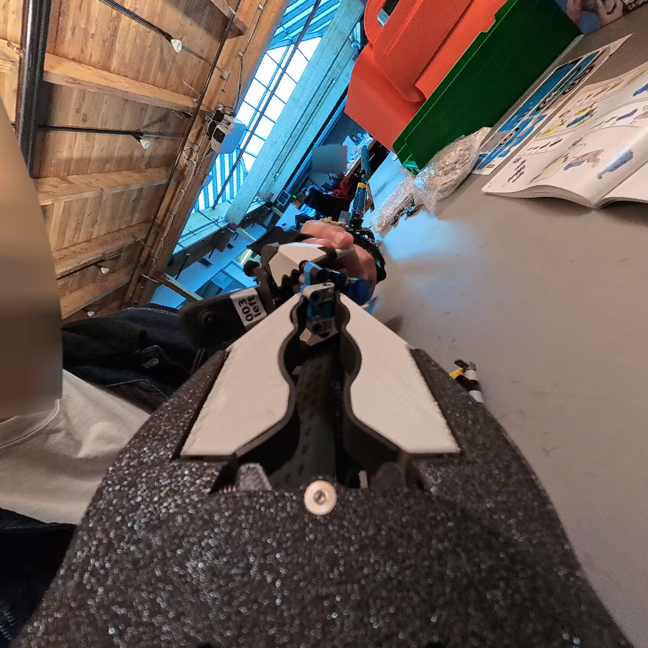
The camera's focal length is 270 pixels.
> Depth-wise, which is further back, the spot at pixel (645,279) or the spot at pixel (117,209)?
the spot at pixel (117,209)
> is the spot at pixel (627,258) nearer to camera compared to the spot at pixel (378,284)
yes
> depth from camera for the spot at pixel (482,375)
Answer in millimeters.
184 millimetres
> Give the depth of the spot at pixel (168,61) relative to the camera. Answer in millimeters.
3509 millimetres
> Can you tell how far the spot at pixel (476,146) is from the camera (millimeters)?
377 millimetres
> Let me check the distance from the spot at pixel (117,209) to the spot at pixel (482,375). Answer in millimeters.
5629 millimetres
